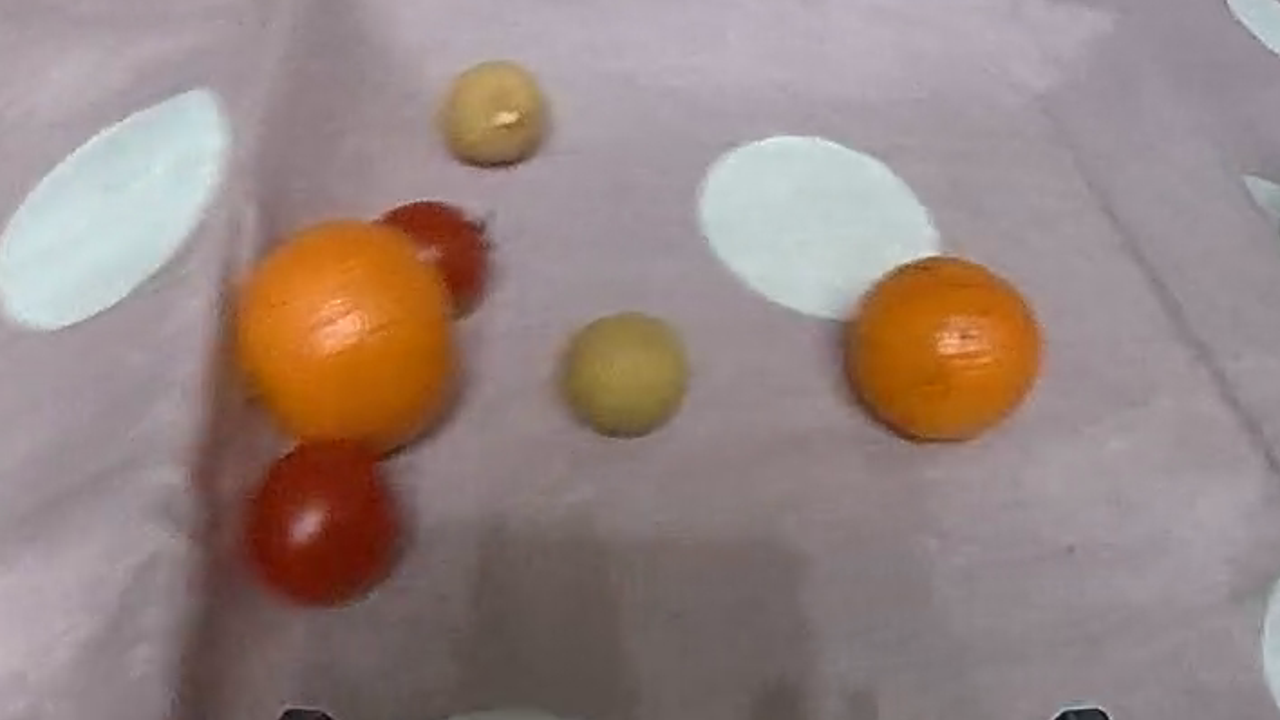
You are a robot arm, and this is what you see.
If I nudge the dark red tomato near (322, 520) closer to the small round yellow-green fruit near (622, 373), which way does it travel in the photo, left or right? right
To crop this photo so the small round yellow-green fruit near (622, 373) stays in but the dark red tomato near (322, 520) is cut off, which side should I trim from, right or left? left
